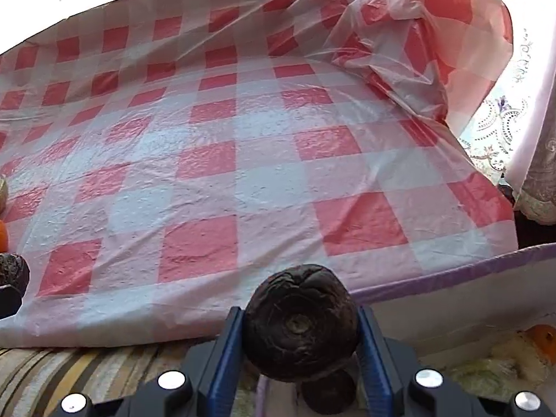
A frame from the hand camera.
### I'm curious how wide the dark round fruit seen at (301, 316) is. [centimeters] Just the number.
3.8

### How far away does the dark round fruit seen at (301, 316) sit from the point where this was shot (centimeters)? Just the number.
10.8

